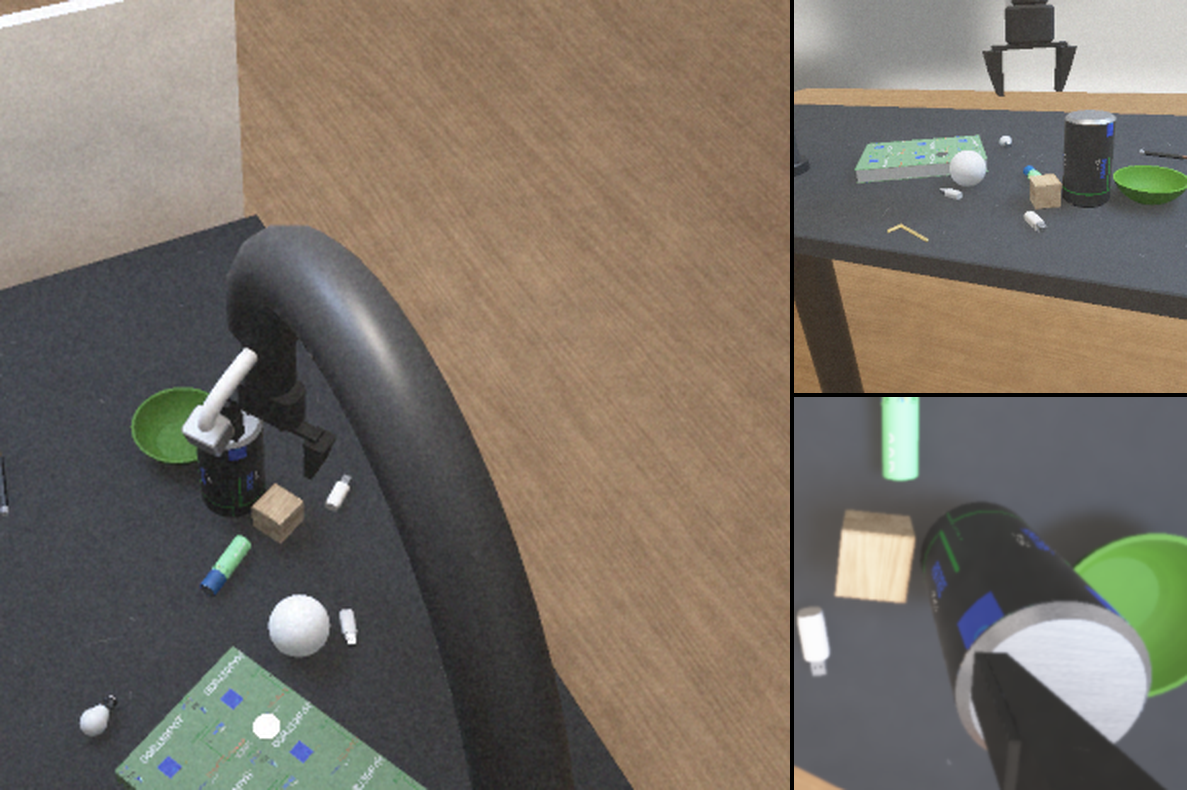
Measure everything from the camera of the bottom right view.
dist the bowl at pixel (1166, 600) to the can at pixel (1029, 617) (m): 0.178
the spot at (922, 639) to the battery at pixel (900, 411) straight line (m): 0.143
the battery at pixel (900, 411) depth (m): 0.208
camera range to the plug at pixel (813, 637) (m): 0.260
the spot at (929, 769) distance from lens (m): 0.340
